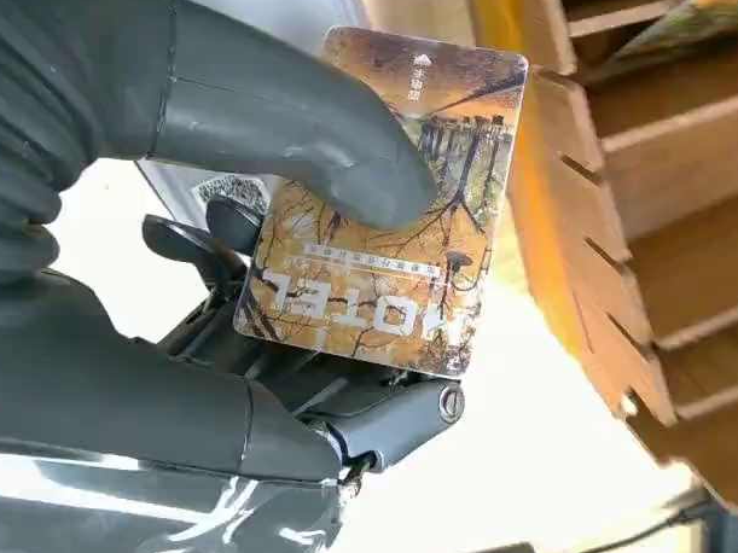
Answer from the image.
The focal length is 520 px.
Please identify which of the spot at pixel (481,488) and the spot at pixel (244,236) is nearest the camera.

the spot at pixel (244,236)

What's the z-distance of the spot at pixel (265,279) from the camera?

12.9 centimetres

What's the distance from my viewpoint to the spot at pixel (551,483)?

35.2 centimetres

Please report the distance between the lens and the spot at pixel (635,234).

19.9 centimetres

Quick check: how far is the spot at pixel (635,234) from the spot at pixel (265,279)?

14.9 centimetres

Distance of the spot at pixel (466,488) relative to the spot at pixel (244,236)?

26.2 centimetres

